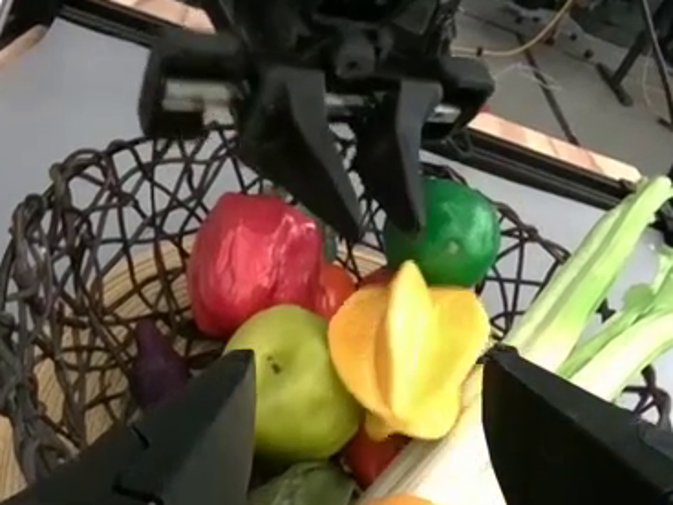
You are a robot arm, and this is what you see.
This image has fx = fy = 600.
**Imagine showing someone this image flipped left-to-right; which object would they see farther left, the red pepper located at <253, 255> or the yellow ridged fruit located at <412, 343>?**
The yellow ridged fruit.

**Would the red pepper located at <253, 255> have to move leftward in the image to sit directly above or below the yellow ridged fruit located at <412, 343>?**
No.

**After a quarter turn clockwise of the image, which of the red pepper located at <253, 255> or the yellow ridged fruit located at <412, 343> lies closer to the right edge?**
The red pepper.

